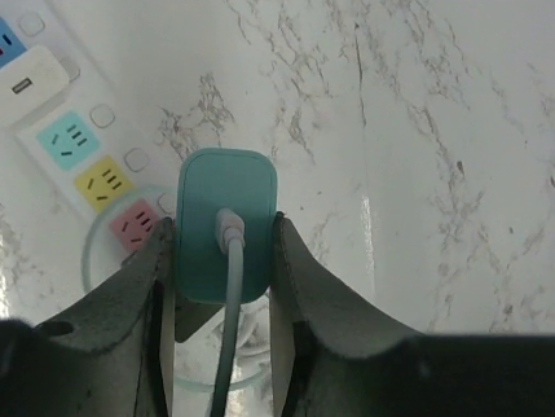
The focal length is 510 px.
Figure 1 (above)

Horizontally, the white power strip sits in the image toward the left.
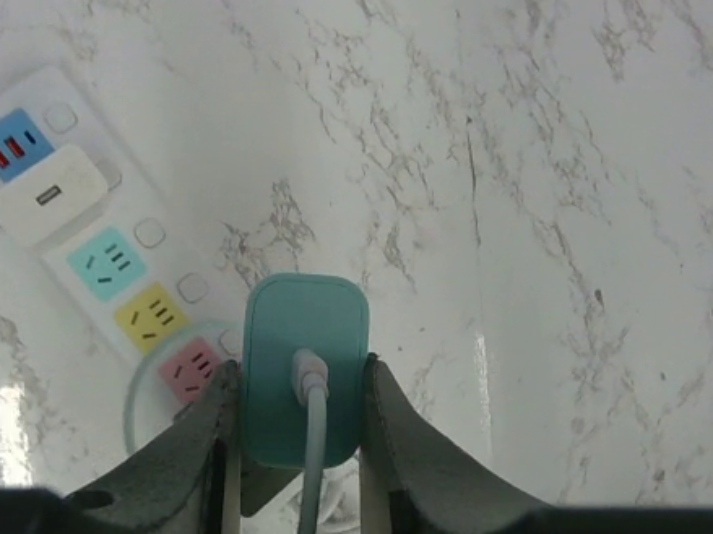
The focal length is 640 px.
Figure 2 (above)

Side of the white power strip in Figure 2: left.
